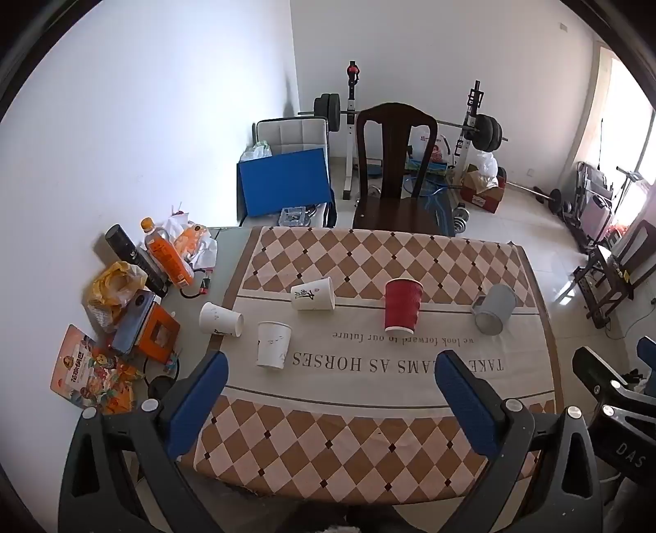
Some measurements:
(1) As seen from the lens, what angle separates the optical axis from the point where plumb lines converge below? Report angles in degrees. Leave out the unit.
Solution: 39
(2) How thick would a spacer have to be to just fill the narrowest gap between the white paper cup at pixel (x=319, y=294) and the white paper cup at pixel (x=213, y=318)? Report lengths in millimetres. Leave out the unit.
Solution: 116
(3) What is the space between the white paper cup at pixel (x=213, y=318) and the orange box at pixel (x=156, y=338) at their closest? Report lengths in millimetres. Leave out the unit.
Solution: 82
